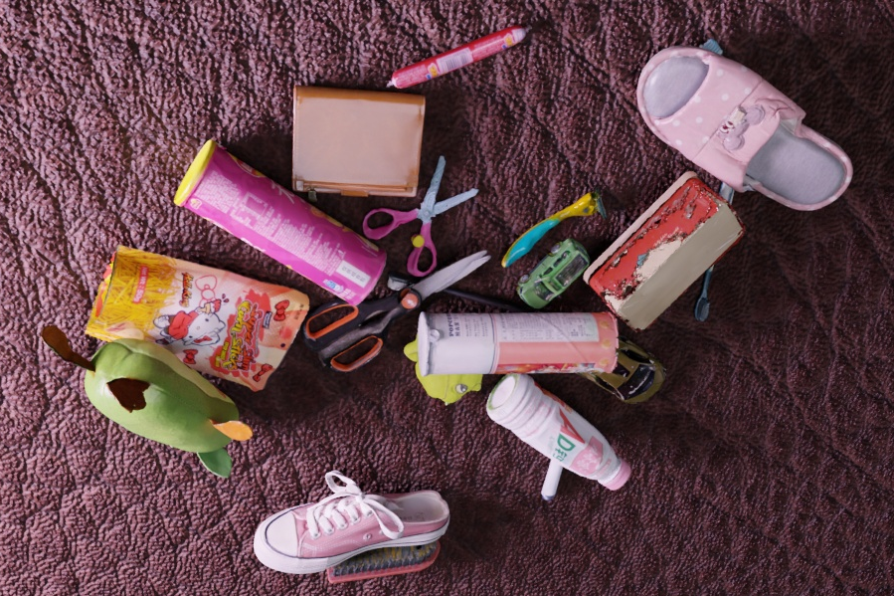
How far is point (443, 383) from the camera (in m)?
1.043
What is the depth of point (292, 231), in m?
0.891
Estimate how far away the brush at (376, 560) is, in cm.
115.6
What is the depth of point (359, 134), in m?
0.905
